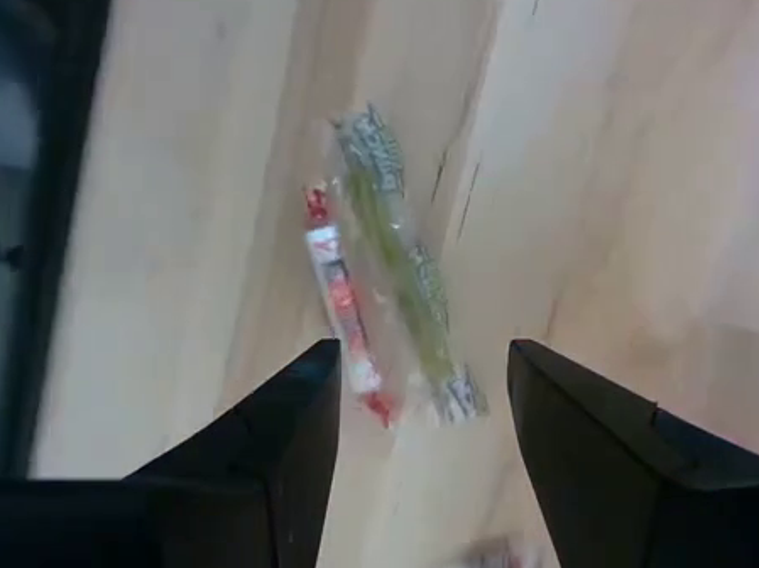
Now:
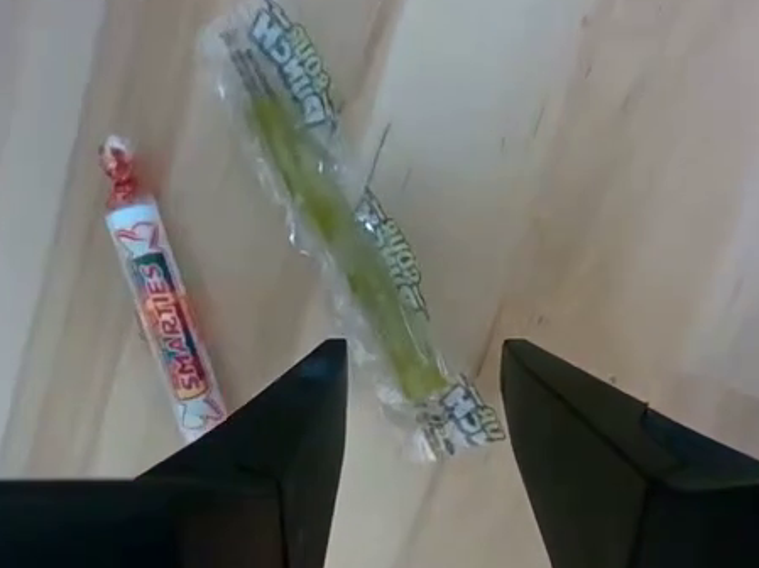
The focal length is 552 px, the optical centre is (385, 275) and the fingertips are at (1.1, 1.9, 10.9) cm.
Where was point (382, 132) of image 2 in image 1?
[474, 169]
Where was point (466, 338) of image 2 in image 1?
[535, 310]
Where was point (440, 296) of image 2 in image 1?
[513, 283]
